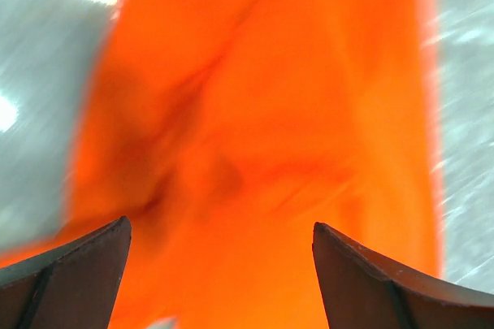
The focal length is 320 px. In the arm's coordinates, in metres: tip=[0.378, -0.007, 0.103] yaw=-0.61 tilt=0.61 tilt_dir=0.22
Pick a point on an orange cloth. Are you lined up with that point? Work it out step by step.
Orange cloth: at (249, 118)
Going straight down, the gripper lands at: (169, 164)
Gap right in the picture ≈ 0.060 m
Gap up in the picture ≈ 0.028 m
Picture right, in the arm's axes = (cos(yaw), sin(yaw)) = (cos(-0.61), sin(-0.61)) = (0.820, -0.573)
Picture up, in the arm's axes = (-sin(yaw), cos(yaw)) = (0.573, 0.820)
Move = gap right × picture right + gap up × picture up = 0.060 × (0.820, -0.573) + 0.028 × (0.573, 0.820) = (0.065, -0.011) m
New position = tip + move = (0.378, -0.007) + (0.065, -0.011) = (0.443, -0.018) m
Distance to move = √(0.065² + (-0.011)²) = 0.066 m
Lined up (within 0.02 m)? 0.066 ≥ 0.02, so no
